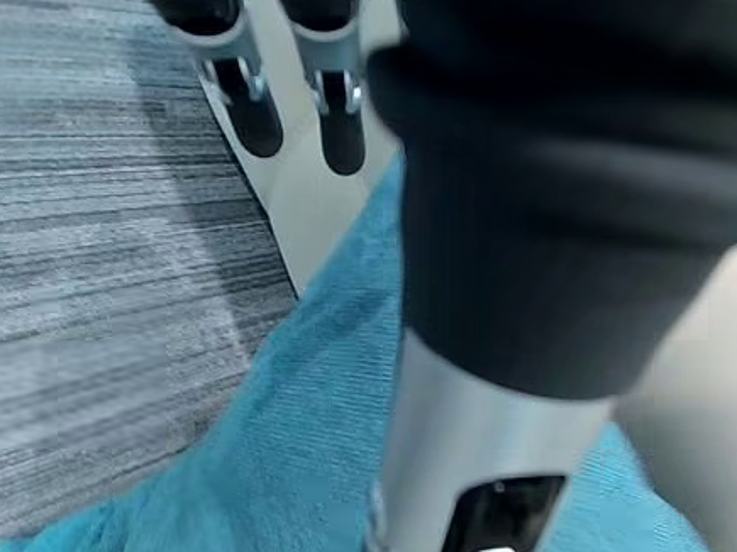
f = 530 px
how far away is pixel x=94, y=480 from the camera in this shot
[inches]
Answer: 22.0 inches
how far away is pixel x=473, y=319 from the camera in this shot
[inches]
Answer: 2.4 inches
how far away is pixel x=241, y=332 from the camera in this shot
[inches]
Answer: 28.1 inches
